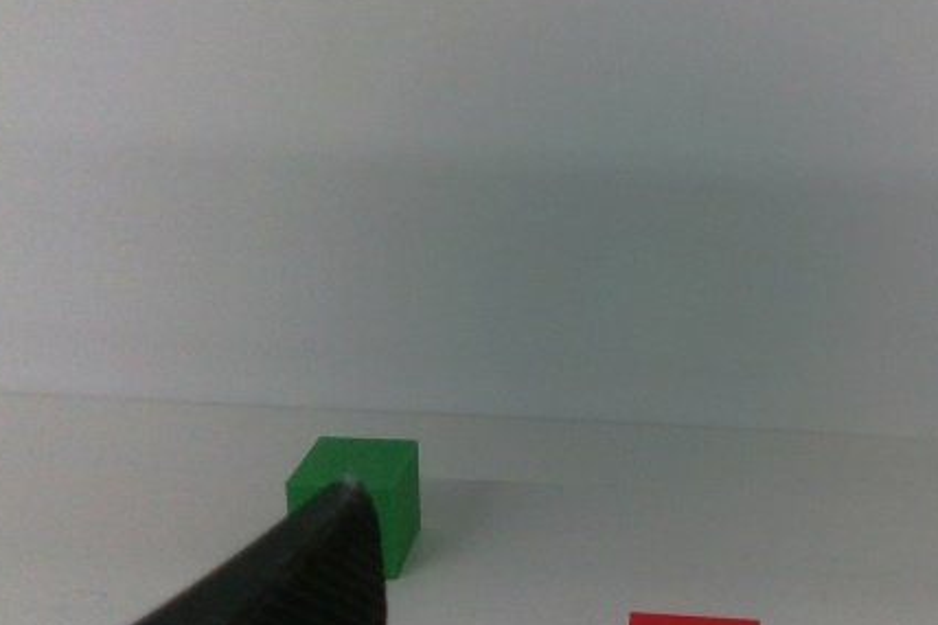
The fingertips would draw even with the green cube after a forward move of 33 cm.
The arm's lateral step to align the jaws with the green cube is 13 cm left.
